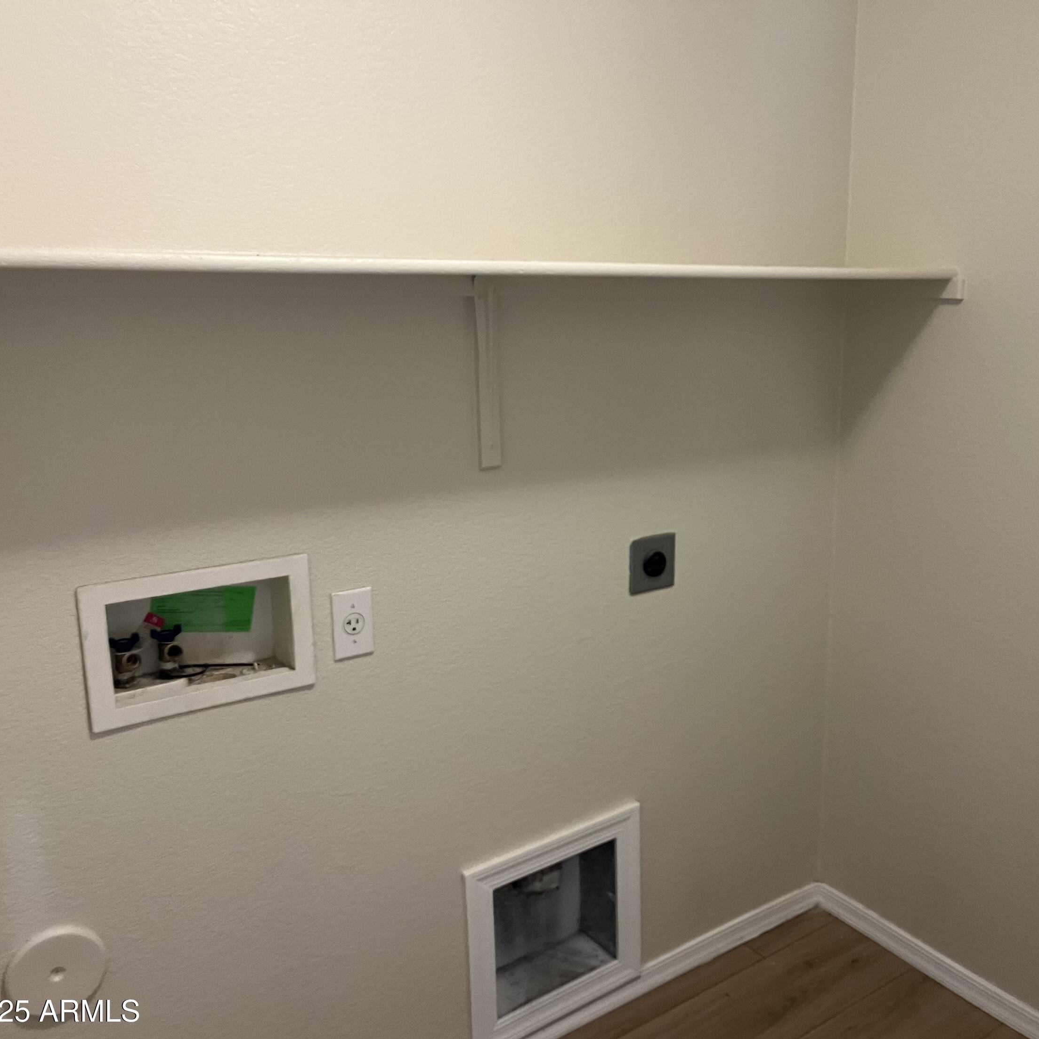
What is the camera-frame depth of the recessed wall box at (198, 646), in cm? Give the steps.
Edge pixels: (83, 660), (311, 626)
Actual size parallel to the image plane ≈ 36.2 cm
Size in the image = √((311 - 83)² + (660 - 626)²) = 231 px
Focal length ≈ 1060 px
Depth = focal length × actual size / size in the image = 1060 × 36.2 / 231 = 166.1 cm
